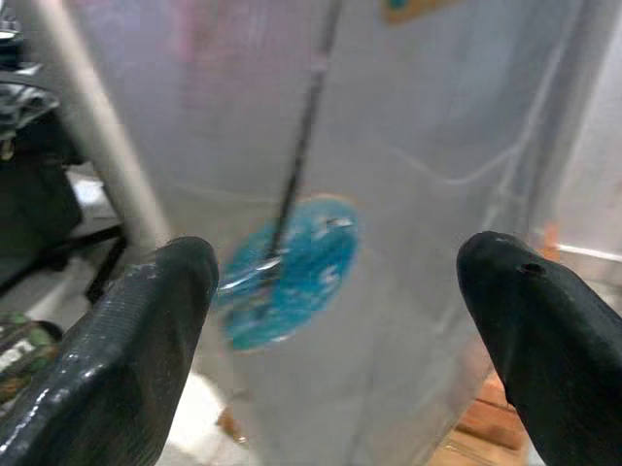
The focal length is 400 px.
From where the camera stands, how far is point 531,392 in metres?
0.07

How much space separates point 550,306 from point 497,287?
0.01 m

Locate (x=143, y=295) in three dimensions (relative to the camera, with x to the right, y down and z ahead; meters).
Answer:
(-0.028, 0.010, 0.067)

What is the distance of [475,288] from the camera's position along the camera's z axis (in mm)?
91

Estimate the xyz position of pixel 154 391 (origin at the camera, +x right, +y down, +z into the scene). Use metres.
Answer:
(-0.026, 0.026, 0.065)

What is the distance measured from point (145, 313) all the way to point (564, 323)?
6.8 centimetres

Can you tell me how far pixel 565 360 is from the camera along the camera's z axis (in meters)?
0.06

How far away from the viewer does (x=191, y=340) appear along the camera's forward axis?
0.277 feet

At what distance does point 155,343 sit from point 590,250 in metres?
1.06

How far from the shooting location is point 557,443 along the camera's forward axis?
0.216 ft

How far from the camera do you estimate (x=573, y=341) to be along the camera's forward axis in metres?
0.06

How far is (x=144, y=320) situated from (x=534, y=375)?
0.07m

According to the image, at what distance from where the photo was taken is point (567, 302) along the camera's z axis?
0.07 meters

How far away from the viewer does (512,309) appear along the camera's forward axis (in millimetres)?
76

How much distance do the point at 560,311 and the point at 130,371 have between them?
0.07 metres

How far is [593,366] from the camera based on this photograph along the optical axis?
5.8cm

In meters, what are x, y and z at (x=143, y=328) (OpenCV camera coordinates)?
(-0.026, 0.015, 0.062)

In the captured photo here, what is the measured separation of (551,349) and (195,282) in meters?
0.07
